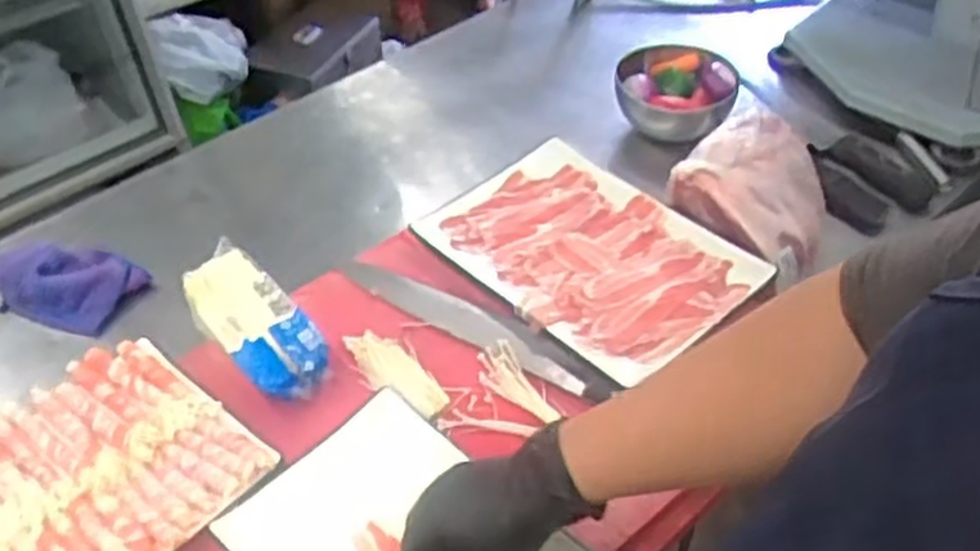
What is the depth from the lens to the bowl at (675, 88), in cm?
107.1
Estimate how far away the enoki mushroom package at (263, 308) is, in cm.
78.0
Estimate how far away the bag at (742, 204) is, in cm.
88.5
